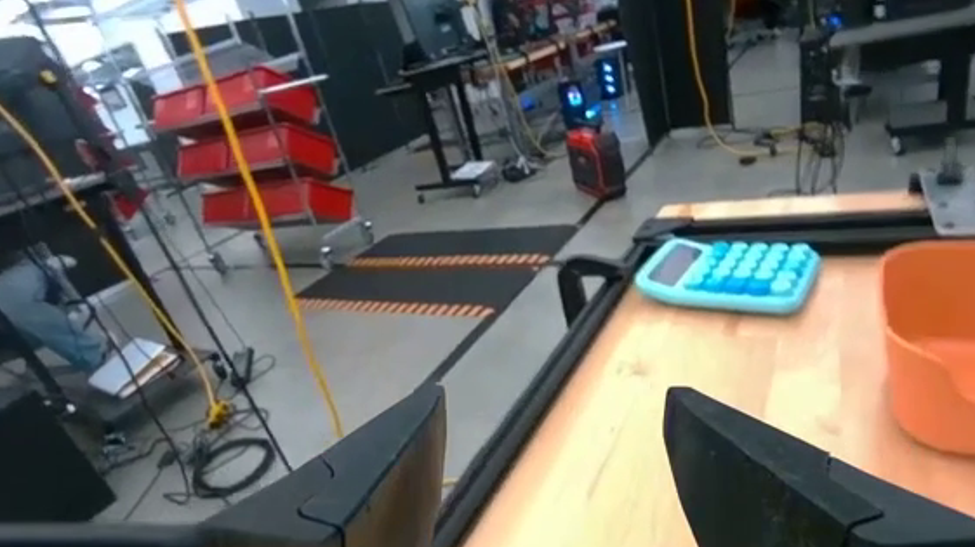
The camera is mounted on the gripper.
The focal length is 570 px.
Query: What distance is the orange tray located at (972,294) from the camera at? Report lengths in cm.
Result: 38.5 cm
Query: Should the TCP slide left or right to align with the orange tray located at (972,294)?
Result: Right
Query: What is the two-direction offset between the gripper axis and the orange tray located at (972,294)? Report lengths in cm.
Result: 30.5 cm to the right; 6.5 cm down
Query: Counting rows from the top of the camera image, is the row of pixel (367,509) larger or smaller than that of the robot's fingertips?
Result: Larger
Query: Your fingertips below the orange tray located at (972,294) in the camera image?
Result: Yes
